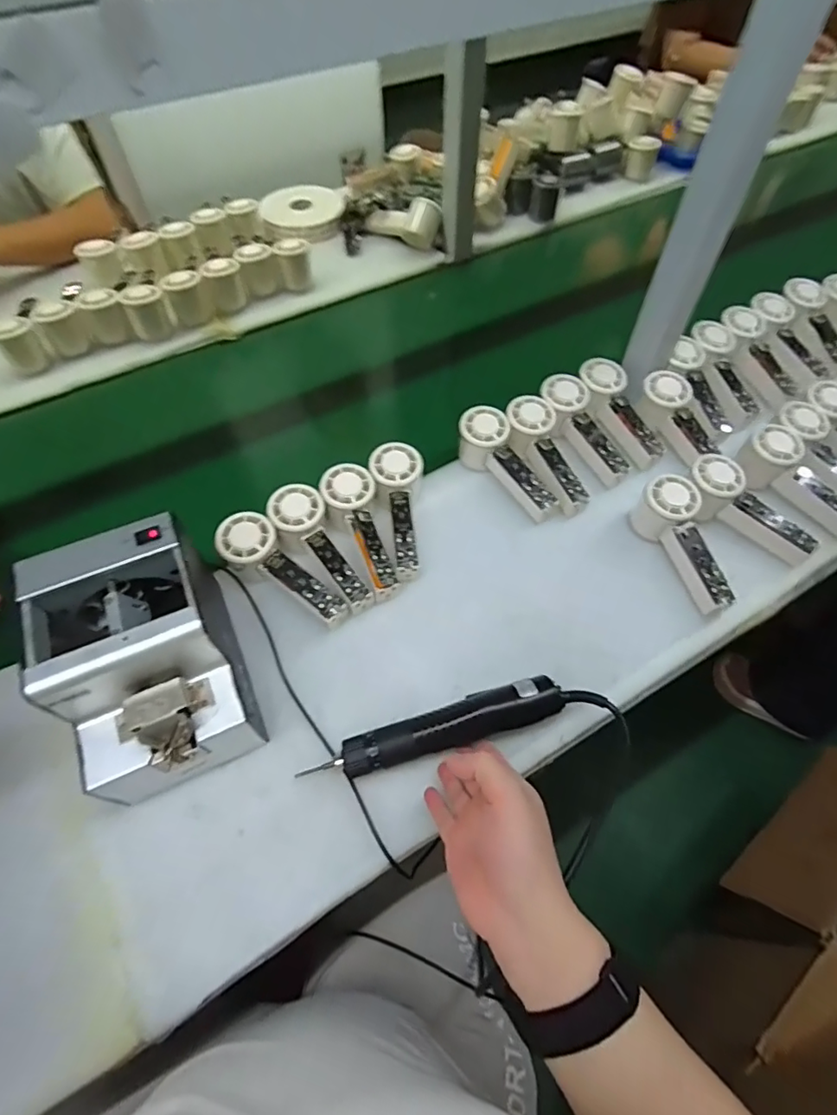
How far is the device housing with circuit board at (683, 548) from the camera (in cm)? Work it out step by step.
Edge pixels: (644, 489), (734, 600)
True size: about 14.8 cm
Size in the image = sqrt((734 - 644)^2 + (600 - 489)^2) = 143 px
Focal length: about 530 px
Distance from the camera = focal length * true size / size in the image = 530 * 14.8 / 143 = 54.9 cm
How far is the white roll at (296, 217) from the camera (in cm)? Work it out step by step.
Edge pixels: (258, 213), (343, 213)
True size: about 15.3 cm
Size in the image = 343 - 258 = 85 px
Distance from the camera = focal length * true size / size in the image = 530 * 15.3 / 85 = 95.4 cm
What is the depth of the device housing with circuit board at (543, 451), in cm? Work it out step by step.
Edge pixels: (519, 396), (569, 516)
True size: about 15.2 cm
Size in the image = sqrt((569 - 519)^2 + (516 - 396)^2) = 130 px
Distance from the camera = focal length * true size / size in the image = 530 * 15.2 / 130 = 62.0 cm
